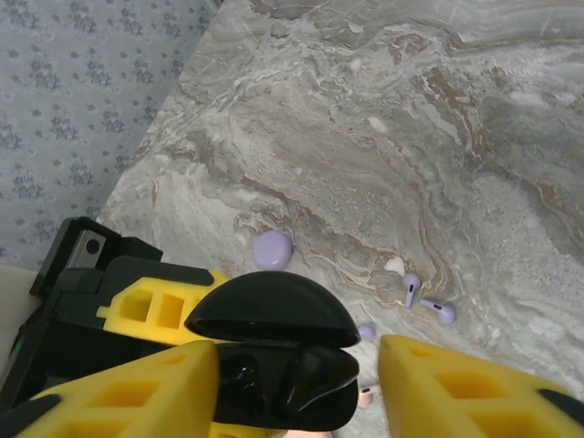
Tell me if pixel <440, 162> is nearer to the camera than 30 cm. No.
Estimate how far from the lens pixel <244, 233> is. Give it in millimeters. About 471 mm.
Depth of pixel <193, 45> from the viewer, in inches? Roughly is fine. About 30 in.
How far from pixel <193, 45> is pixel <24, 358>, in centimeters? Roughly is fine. About 79 cm.
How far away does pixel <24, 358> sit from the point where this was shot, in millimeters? About 118 mm.
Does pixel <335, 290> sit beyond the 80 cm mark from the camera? No.
